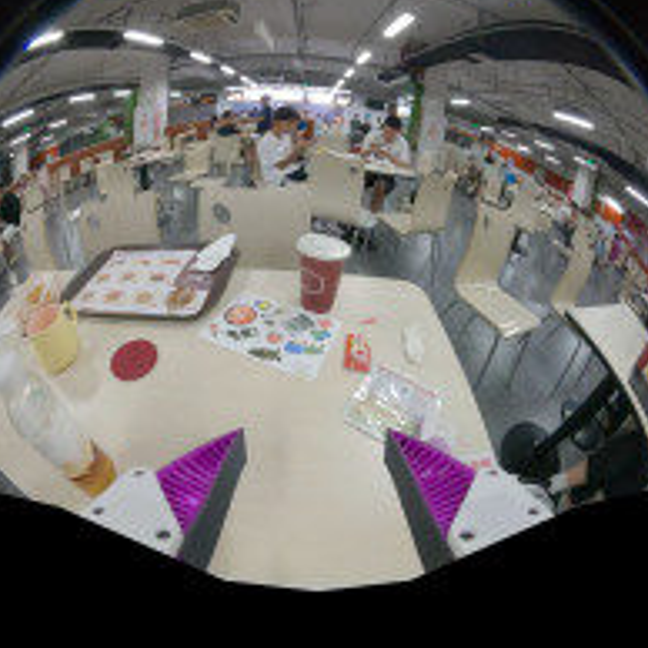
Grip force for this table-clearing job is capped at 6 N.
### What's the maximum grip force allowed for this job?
6 N

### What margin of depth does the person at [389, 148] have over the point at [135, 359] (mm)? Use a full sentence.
From the camera, the person at [389, 148] is more distant than the point at [135, 359] by 1980 mm.

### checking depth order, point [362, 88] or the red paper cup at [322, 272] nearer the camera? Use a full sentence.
For point [362, 88] versus the red paper cup at [322, 272], closer to the camera is the red paper cup at [322, 272].

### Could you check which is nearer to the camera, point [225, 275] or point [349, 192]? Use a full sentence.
Between point [349, 192] and point [225, 275], the nearer to the camera turns out to be point [225, 275].

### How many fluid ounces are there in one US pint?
There are 16 US fluid ounces in one US pint.

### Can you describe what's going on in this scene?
A two-jawed gripper with purple ribbed inner surfaces is held over a pale table in a large, busy dining hall. On the table are a tray, some drink containers, a sheet of colourful stickers or pictures and a few small packets. Behind it, people sit at other tables among many light-coloured chairs.

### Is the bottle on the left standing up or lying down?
Standing upright

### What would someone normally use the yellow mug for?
It is normally used for drinking beverages such as tea or coffee.

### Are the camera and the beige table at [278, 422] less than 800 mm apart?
Yes.

